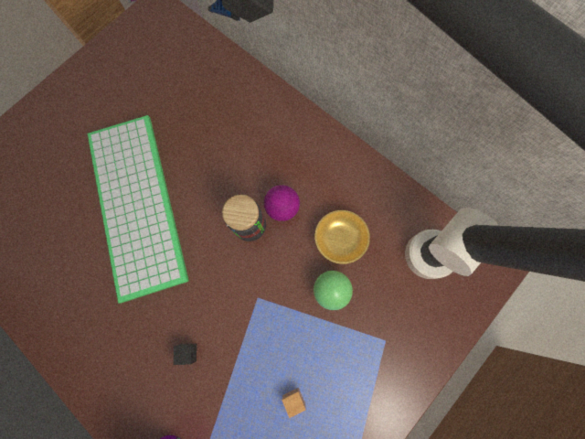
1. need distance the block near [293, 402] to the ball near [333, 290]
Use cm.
19.2cm
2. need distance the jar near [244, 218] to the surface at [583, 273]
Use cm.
41.8cm
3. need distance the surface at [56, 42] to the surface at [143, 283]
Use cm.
152.7cm
